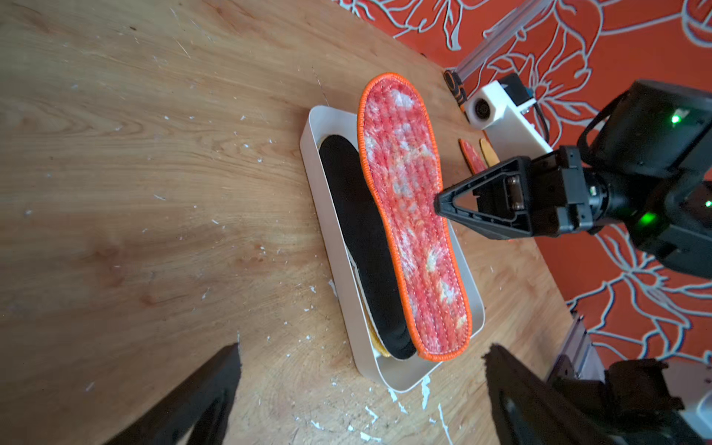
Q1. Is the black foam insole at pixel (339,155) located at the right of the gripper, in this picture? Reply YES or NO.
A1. NO.

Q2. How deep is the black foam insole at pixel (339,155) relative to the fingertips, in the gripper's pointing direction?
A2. 8.8 in.

